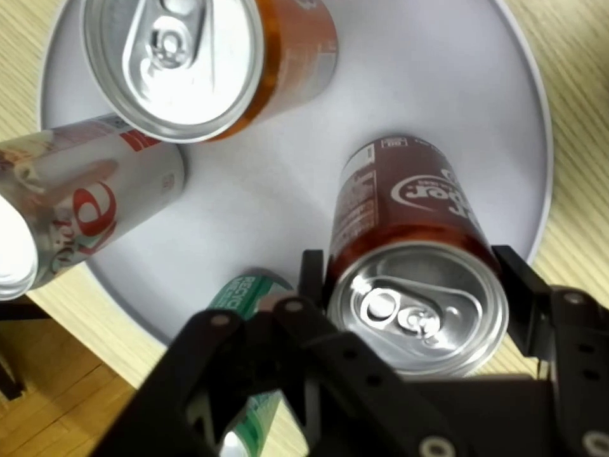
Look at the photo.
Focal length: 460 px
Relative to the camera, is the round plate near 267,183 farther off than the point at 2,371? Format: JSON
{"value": false}
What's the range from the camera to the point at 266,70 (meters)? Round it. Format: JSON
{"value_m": 0.13}
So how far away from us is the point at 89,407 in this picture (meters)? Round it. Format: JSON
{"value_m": 1.51}
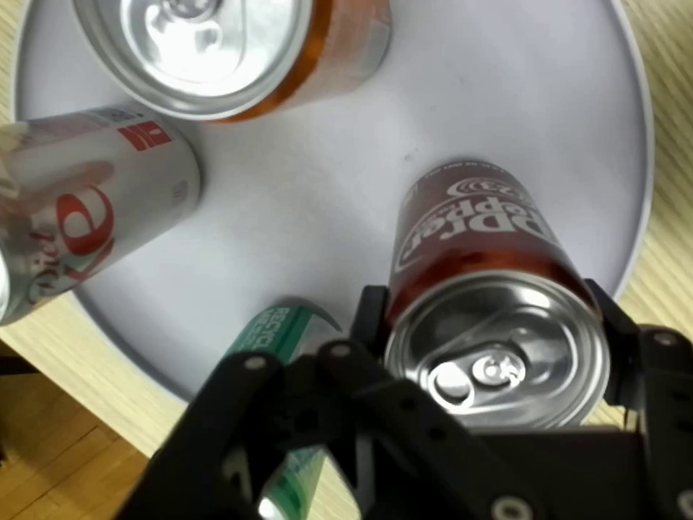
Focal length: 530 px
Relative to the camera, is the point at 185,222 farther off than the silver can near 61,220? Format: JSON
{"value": true}
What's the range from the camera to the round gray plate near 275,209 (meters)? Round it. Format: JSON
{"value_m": 0.24}
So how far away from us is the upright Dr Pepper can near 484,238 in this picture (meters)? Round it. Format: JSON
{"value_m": 0.14}
